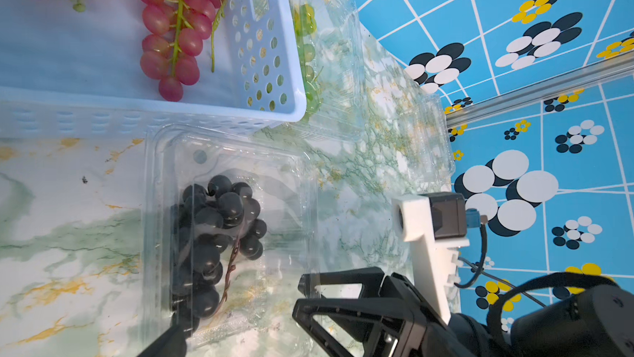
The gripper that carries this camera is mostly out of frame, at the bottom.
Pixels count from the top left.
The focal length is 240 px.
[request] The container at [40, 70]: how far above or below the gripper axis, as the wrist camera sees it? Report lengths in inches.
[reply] Up: 3.4 inches
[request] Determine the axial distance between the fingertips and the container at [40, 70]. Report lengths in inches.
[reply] About 4.5 inches
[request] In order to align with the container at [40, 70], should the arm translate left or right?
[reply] Left
